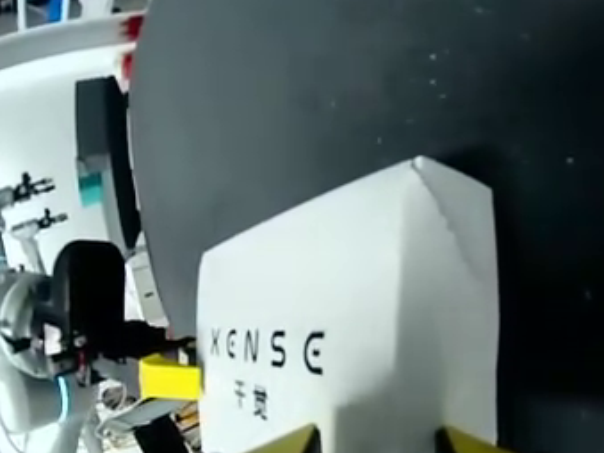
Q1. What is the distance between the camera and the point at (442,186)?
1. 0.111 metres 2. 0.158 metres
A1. 1

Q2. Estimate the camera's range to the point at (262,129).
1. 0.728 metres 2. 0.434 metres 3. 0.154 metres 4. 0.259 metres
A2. 4

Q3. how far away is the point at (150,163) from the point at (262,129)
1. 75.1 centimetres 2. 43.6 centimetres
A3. 2

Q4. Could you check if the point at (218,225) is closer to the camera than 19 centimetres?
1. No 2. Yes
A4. 1

